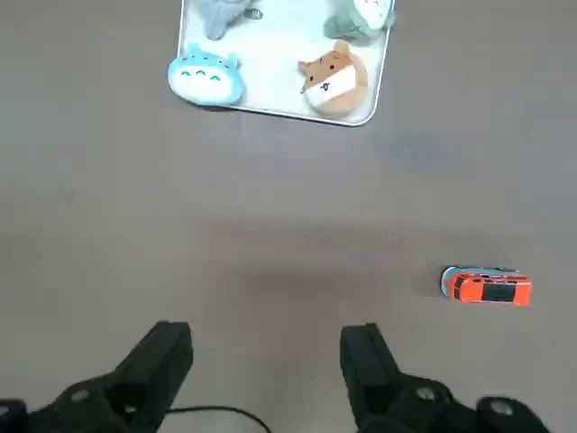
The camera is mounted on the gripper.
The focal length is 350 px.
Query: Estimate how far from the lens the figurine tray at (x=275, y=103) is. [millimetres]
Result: approx. 536 millimetres
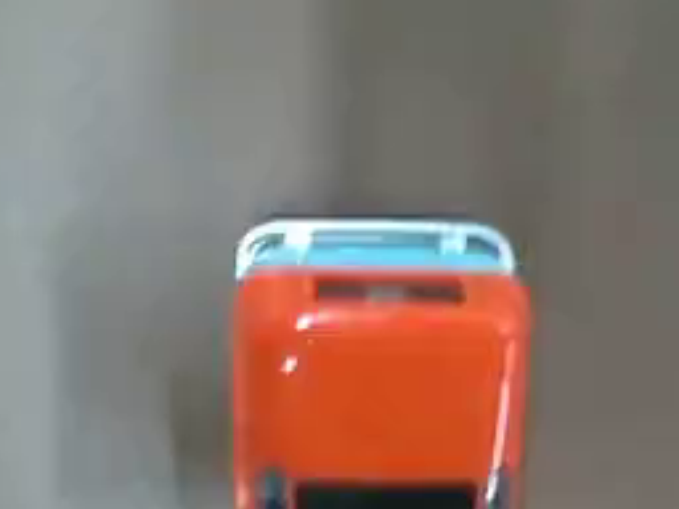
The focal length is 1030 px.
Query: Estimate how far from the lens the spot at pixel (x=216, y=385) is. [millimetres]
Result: approx. 205 millimetres
